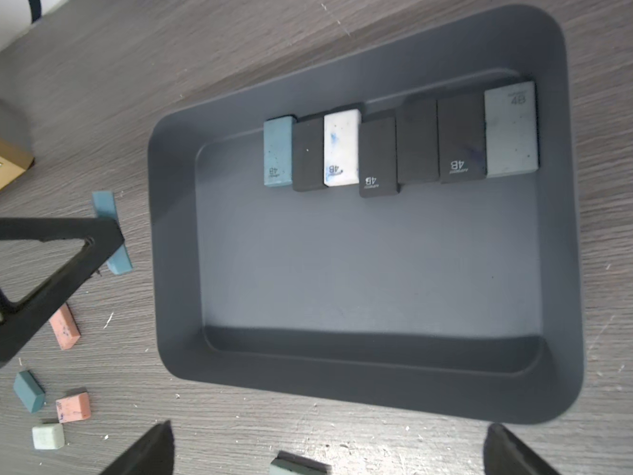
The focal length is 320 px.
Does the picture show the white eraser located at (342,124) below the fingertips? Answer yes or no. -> no
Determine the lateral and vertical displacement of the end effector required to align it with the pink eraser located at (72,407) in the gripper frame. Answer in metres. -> left by 0.288 m, down by 0.206 m
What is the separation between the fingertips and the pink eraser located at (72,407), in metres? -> 0.397 m
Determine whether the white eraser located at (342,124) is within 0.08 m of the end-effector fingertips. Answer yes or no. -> no
